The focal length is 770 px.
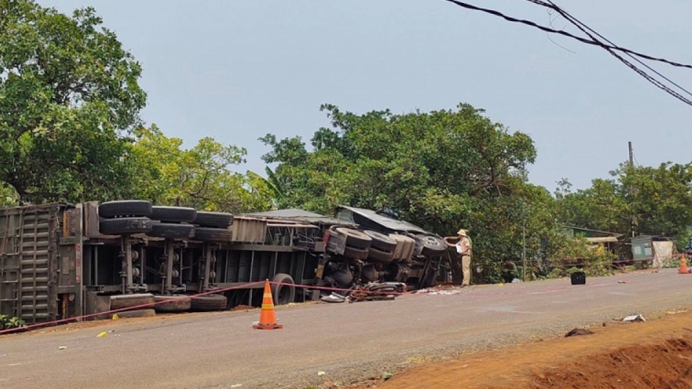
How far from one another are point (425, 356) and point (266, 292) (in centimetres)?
357

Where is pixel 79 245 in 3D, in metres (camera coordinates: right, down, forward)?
(-4.85, 0.93, 13.95)

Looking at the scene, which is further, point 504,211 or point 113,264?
point 504,211

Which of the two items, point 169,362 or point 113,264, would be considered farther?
point 113,264

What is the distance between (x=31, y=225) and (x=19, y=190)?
26.8ft

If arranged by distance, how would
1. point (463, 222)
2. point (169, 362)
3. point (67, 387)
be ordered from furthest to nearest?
1. point (463, 222)
2. point (169, 362)
3. point (67, 387)

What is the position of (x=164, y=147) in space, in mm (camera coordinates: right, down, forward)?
(-8866, -2288, 37449)

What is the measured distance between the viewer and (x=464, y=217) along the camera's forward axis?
102ft

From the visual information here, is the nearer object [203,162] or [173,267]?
[173,267]

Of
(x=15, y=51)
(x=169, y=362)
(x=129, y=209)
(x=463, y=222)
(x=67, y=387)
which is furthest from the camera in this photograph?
(x=463, y=222)

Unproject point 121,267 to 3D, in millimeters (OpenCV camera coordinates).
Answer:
(-4405, 1435, 15035)

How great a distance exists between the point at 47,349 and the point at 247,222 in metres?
7.92

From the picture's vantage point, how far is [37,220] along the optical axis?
47.4 ft

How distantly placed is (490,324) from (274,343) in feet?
14.0

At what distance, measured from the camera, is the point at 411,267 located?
2325 centimetres

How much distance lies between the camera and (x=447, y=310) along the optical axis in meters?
15.0

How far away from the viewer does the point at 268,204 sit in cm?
3685

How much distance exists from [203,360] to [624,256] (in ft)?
147

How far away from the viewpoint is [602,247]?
40.2m

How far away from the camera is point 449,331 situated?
11.9 metres

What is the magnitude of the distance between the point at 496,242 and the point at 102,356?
81.0 feet

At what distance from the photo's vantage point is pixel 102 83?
893 inches

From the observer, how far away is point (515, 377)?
26.0 feet
